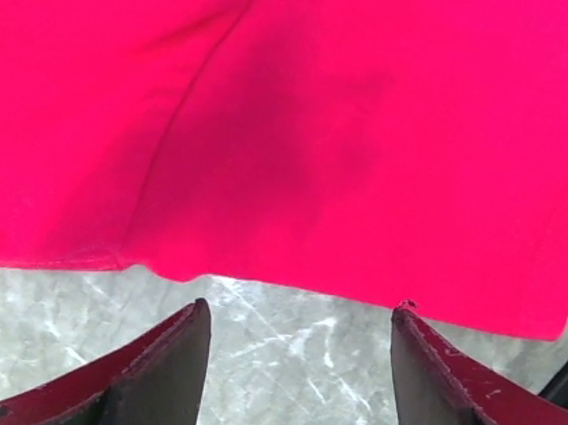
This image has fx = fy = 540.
Prompt: does the gripper need to shift right to line up with the red cloth located at (x=380, y=111)
Yes or no?
Response: yes

Prompt: Determine if the end effector, advanced 100 millimetres along its pointing direction, would still be short of the red cloth located at (x=380, y=111). Yes or no?
Response: no

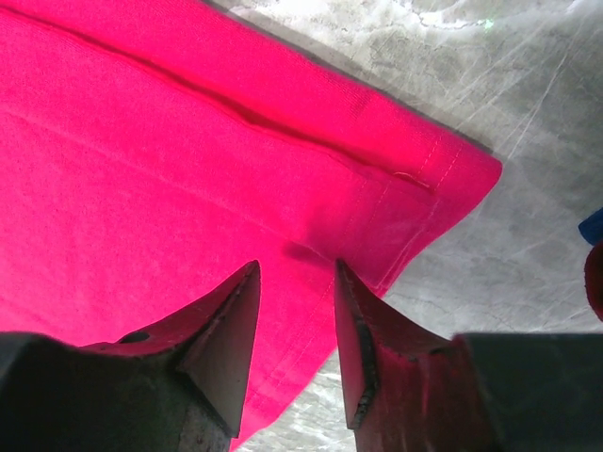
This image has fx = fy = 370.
Prompt: does the gripper need to shift right to line up with the red cloth located at (x=179, y=150)
Yes or no?
Response: no

Prompt: Determine if the end effector, advanced 20 millimetres along its pointing direction, would still be short of the red cloth located at (x=179, y=150). Yes or no?
Response: yes

